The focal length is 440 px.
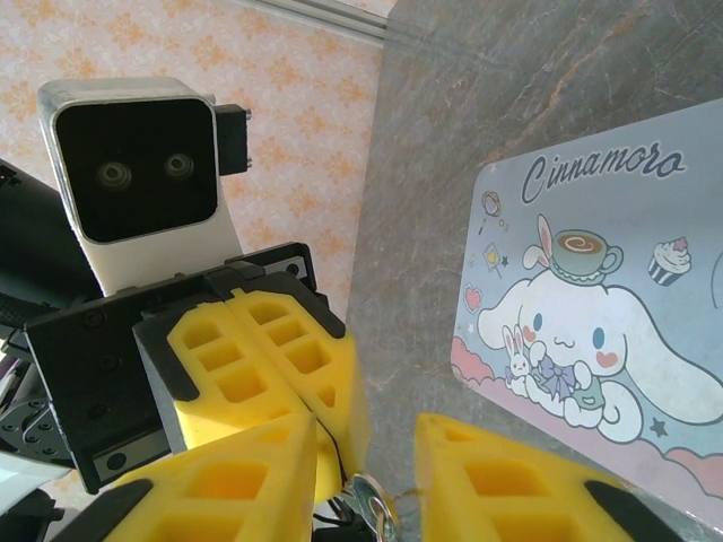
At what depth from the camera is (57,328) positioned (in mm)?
126

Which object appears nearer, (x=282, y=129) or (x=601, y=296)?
(x=601, y=296)

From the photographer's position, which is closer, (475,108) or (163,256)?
(163,256)

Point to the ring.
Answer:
(373, 504)

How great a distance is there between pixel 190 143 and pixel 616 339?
0.16 meters

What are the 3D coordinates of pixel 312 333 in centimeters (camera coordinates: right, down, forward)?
(-1.5, 1.9, 12.6)

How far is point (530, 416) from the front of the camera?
0.20 metres

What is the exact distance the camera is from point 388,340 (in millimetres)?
565

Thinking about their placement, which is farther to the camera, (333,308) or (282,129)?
(333,308)

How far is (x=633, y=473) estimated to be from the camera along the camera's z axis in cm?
14.9

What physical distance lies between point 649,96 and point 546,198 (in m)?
0.11

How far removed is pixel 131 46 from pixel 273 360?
0.77 meters

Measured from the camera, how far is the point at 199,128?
132mm

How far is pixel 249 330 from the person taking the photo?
12.6cm

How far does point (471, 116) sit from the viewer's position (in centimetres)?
43.3

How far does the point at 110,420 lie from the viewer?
14.1 centimetres

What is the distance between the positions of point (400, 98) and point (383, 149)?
78 mm

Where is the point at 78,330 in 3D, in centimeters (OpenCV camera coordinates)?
(-8.5, 1.9, 12.9)
